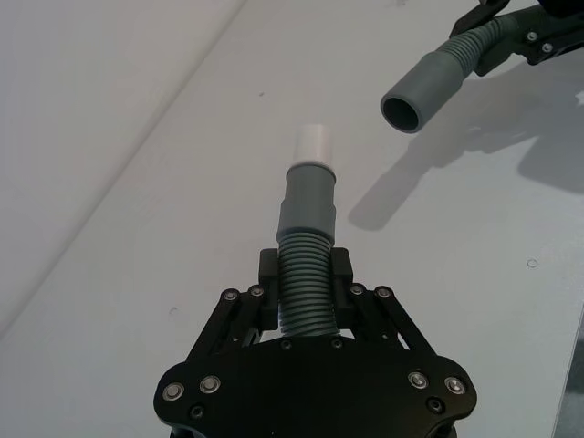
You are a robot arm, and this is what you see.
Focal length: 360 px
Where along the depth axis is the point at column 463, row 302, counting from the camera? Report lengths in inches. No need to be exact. The point at column 463, row 302 sits about 8 inches away.
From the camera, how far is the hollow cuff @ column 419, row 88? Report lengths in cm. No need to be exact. 18 centimeters.
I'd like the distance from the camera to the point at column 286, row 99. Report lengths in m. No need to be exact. About 0.35 meters from the camera.
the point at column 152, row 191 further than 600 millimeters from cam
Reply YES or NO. NO
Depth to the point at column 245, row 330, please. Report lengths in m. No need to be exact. Somewhere near 0.13 meters.
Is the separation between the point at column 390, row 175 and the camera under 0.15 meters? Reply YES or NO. NO
